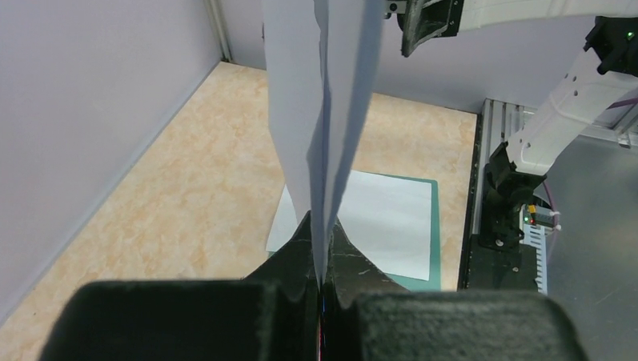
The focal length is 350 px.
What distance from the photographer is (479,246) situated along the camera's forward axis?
63.0cm

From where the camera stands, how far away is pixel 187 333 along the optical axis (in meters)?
0.031

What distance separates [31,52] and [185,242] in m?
0.391

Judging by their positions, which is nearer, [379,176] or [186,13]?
[379,176]

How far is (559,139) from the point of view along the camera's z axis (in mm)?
486

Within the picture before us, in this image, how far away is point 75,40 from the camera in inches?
23.24

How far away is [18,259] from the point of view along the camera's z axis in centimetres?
59.3

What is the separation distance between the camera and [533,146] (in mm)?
510

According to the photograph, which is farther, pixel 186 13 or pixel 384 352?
pixel 186 13

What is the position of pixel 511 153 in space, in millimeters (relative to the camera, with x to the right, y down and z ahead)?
(311, -44, 555)

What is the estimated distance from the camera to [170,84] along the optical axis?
83.8 cm

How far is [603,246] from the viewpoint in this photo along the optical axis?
2.053 feet

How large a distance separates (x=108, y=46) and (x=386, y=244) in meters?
0.646

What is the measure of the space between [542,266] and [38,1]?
929mm

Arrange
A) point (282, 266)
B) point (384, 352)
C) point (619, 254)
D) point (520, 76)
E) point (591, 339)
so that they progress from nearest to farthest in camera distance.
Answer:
point (384, 352) → point (282, 266) → point (591, 339) → point (619, 254) → point (520, 76)

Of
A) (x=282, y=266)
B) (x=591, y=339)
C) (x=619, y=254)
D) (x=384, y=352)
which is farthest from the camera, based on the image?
(x=619, y=254)

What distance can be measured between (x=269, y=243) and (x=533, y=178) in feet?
1.523

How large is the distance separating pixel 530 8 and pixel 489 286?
1.432 feet

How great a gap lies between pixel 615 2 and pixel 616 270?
48.7 cm

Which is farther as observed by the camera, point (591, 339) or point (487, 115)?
point (487, 115)

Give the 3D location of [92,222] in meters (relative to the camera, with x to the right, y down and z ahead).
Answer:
(-0.452, 0.083, 0.687)

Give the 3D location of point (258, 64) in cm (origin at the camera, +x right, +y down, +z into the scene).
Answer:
(-17.8, -34.4, 102.1)

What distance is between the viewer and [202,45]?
36.11 inches
